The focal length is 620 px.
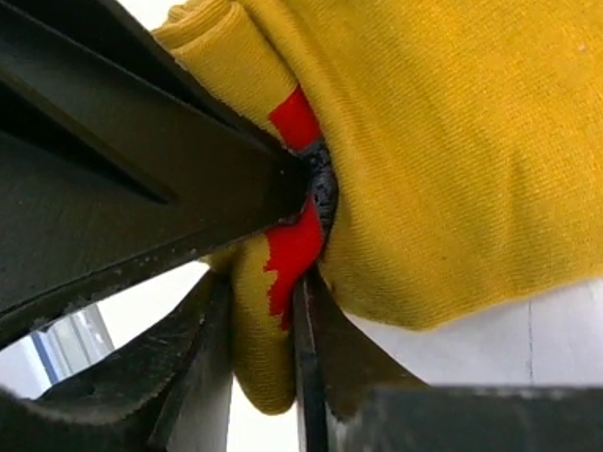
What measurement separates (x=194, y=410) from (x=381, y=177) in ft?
0.190

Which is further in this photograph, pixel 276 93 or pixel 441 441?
pixel 276 93

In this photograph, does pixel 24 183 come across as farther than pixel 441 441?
Yes

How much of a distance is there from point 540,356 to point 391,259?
0.111ft

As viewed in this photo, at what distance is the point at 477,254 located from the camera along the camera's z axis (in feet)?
0.369

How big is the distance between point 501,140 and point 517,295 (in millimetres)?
30

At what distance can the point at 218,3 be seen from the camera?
4.69 inches

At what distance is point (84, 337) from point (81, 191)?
0.206 meters

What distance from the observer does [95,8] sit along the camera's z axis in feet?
0.309

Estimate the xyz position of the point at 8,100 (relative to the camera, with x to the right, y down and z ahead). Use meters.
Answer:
(-0.040, -0.017, 0.083)

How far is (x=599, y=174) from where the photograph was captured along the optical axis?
9.5 centimetres

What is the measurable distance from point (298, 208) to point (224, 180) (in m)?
0.020

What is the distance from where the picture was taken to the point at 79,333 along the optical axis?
284 mm

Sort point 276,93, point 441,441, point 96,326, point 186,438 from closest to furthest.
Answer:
point 441,441
point 186,438
point 276,93
point 96,326

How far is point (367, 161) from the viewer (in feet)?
0.385

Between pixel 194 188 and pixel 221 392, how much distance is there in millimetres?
35

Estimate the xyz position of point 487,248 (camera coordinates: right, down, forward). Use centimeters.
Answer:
(3.3, 0.4, 11.1)

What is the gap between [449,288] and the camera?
0.119 meters

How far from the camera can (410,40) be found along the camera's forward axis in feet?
0.341

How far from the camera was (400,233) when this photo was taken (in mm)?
117

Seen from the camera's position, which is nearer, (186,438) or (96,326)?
(186,438)

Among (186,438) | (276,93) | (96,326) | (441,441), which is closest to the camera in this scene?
(441,441)

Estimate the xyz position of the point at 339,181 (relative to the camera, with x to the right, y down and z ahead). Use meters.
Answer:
(0.007, -0.009, 0.122)
